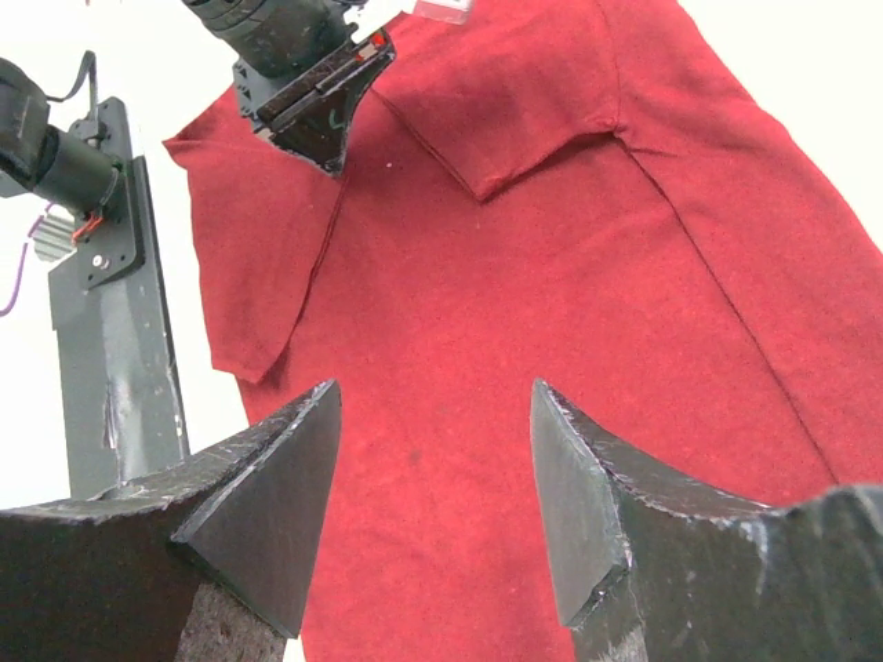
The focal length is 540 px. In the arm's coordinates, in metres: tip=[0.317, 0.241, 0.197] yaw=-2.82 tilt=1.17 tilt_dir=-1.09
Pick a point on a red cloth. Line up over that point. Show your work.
Red cloth: pixel (569, 206)
Spot straight below the gripper: (555, 438)
Error right in the picture: about 0.016 m
Error up in the picture: about 0.143 m
Picture right, in the arm's axes = (cos(yaw), sin(yaw)) = (cos(-2.82), sin(-2.82)) = (-0.949, -0.316)
Picture up, in the arm's axes = (-sin(yaw), cos(yaw)) = (0.316, -0.949)
Move = error right * picture right + error up * picture up = 0.016 * (-0.949, -0.316) + 0.143 * (0.316, -0.949) = (0.030, -0.141) m
Target = tip + move = (0.317, 0.241) + (0.030, -0.141) = (0.347, 0.100) m
Distance to move = sqrt(0.030^2 + (-0.141)^2) = 0.144 m
Lined up already (within 0.02 m)? 0.144 >= 0.02, so no
